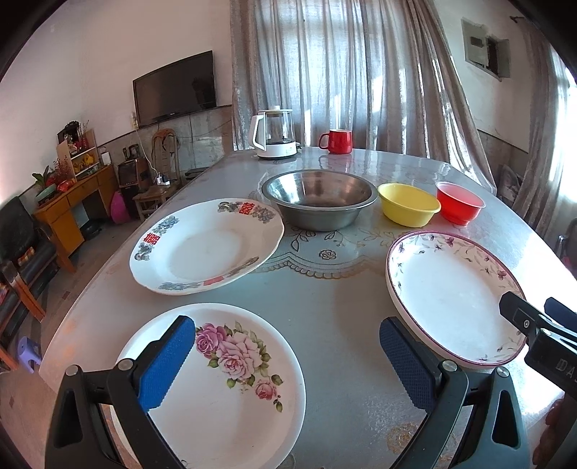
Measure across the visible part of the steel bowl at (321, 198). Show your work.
True span ≈ 14.1 cm
Edge pixels: (269, 200), (376, 200)
Span in the image = 376 − 269 = 107 px
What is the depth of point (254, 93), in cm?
150.4
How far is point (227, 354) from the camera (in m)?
0.161
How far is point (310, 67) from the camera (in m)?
1.312
